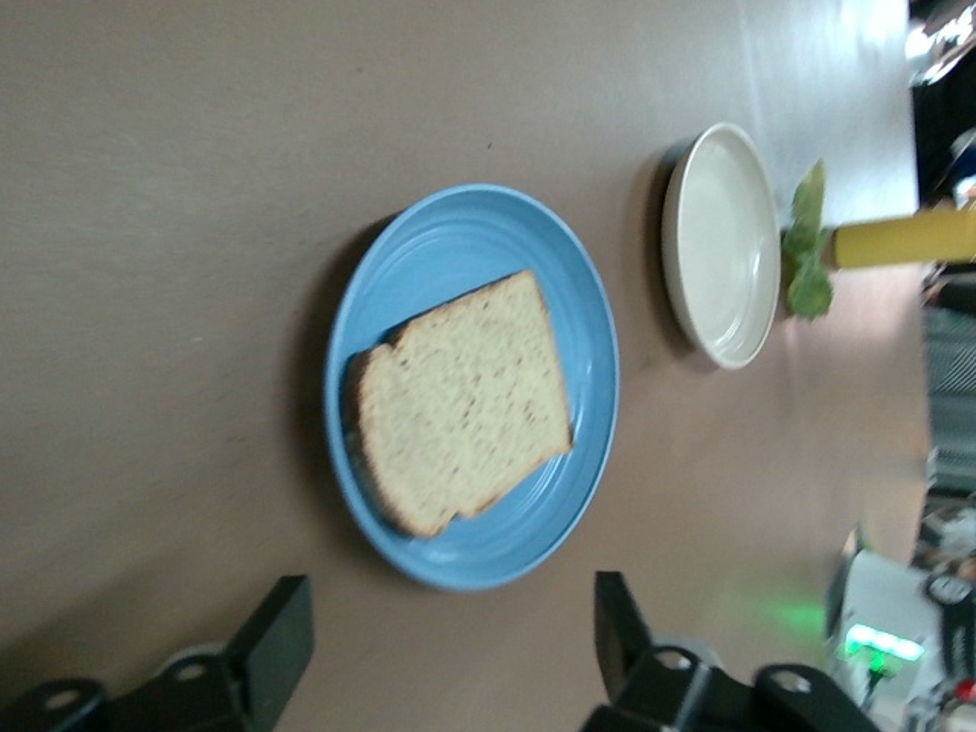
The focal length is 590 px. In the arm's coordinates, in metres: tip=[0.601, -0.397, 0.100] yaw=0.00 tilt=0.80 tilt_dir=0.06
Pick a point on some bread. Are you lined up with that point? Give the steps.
Bread: pixel (455, 404)
Spot straight below the gripper: (274, 519)
Error right in the picture ≈ 0.086 m
Error up in the picture ≈ 0.041 m
Picture right, in the arm's axes = (cos(yaw), sin(yaw)) = (cos(0.00), sin(0.00)) = (1.000, 0.000)
Picture up, in the arm's axes = (-sin(yaw), cos(yaw)) = (0.000, 1.000)
Move = error right * picture right + error up * picture up = 0.086 * (1.000, 0.000) + 0.041 * (0.000, 1.000) = (0.086, 0.041) m
Goal = tip + move = (0.601, -0.397) + (0.086, 0.041) = (0.687, -0.356) m
Length of the move = sqrt(0.086^2 + 0.041^2) = 0.095 m
Lined up (within 0.02 m)? 0.095 >= 0.02, so no
